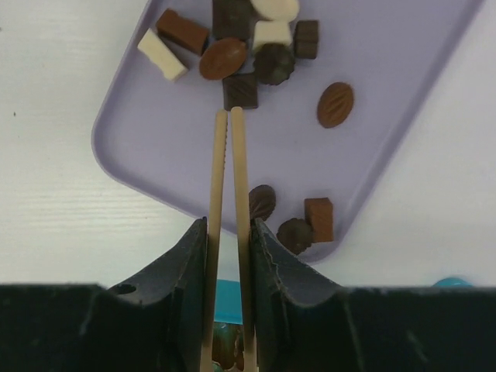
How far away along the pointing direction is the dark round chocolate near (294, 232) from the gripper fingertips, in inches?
2 in.

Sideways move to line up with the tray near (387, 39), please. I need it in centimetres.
Right: 12 cm.

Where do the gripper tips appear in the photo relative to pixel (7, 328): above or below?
Above.

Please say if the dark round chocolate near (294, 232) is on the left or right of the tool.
Right.

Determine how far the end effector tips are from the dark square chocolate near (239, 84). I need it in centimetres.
13 cm.

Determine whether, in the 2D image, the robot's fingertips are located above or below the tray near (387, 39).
Below.

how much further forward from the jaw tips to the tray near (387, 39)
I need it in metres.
0.17 m.

